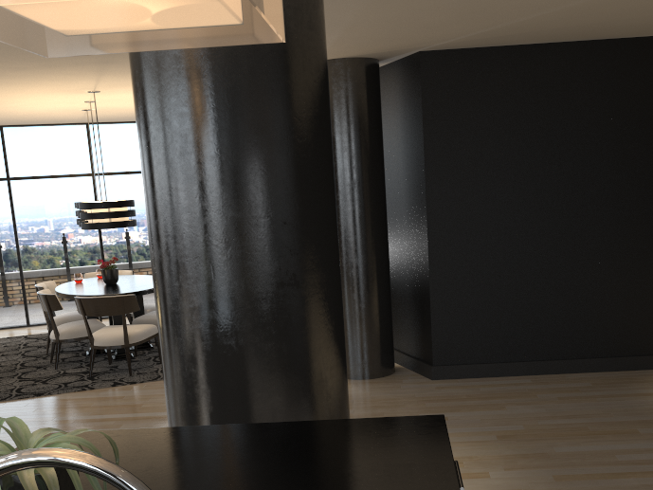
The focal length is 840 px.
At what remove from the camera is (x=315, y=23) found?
3.57 metres

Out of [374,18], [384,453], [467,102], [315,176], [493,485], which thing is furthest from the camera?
[467,102]

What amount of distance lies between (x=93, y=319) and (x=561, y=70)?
5.36m

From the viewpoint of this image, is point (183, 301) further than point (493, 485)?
No

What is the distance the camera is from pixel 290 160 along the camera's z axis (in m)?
3.43

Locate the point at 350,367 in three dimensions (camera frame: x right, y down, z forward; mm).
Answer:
(209, 1083, 7363)

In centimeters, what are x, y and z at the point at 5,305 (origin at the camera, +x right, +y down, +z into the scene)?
(-445, 85, 1179)

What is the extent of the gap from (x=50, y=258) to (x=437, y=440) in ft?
35.1

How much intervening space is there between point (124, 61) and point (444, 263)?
300cm

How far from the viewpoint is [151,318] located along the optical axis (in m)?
8.98

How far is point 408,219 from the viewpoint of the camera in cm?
743

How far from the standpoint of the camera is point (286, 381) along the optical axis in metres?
3.43

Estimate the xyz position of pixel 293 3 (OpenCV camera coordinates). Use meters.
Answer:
(-0.13, -0.94, 3.44)

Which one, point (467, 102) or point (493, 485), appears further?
point (467, 102)

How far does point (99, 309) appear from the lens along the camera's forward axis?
8.01 meters

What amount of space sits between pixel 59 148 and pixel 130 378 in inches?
199

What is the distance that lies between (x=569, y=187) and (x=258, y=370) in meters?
4.36

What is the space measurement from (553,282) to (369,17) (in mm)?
2855

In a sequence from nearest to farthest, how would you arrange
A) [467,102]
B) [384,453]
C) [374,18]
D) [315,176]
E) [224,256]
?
1. [384,453]
2. [224,256]
3. [315,176]
4. [374,18]
5. [467,102]

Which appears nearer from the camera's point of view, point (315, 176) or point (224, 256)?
point (224, 256)

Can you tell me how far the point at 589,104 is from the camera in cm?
689

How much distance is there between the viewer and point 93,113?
10.7 metres

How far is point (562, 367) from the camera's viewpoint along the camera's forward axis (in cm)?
705
